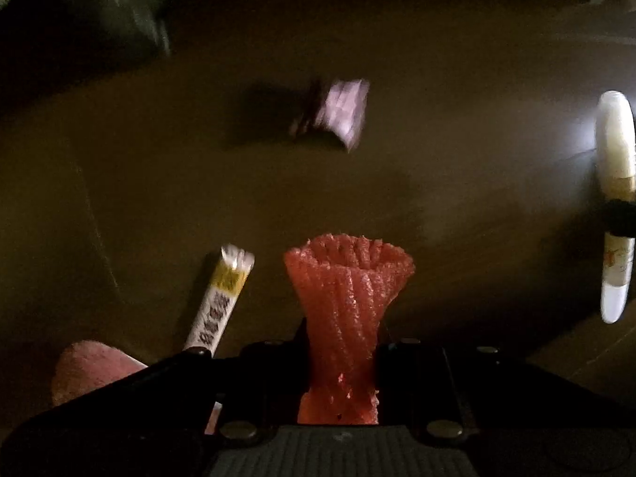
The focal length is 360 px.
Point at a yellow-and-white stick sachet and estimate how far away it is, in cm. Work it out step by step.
Position in the image: (219, 305)
Edges: (203, 295), (234, 307)
Apparent size = sqrt((234 - 203)^2 + (307 - 295)^2) = 33 px
Actual size ≈ 2.6 cm
Distance from the camera = focal length * actual size / apparent size = 360 * 2.6 / 33 = 28.4 cm
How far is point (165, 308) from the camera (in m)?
0.264
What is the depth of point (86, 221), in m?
0.244
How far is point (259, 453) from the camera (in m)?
0.055
